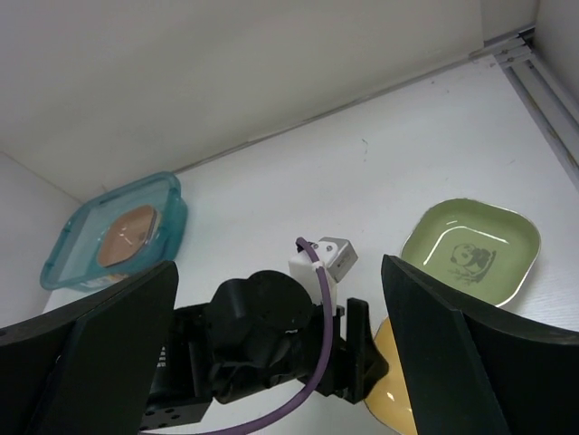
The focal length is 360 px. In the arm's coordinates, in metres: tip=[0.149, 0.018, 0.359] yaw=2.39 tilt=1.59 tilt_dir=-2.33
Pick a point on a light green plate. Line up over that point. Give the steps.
Light green plate: pixel (477, 246)
Going straight down, the gripper lands at: (432, 423)
Error right in the image ~ 0.108 m
Error up in the image ~ 0.193 m
Image right, in the arm's axes = (cos(yaw), sin(yaw)) = (cos(2.39), sin(2.39)) = (-0.731, 0.683)
Image up, in the arm's axes = (-sin(yaw), cos(yaw)) = (-0.683, -0.731)
Move = error right * image right + error up * image up = 0.108 * (-0.731, 0.683) + 0.193 * (-0.683, -0.731) = (-0.211, -0.067) m
Target = tip + move = (0.149, 0.018) + (-0.211, -0.067) = (-0.062, -0.049) m
Distance to move = sqrt((-0.211)**2 + (-0.067)**2) = 0.221 m
Already lined up (within 0.02 m)? 0.221 >= 0.02, so no
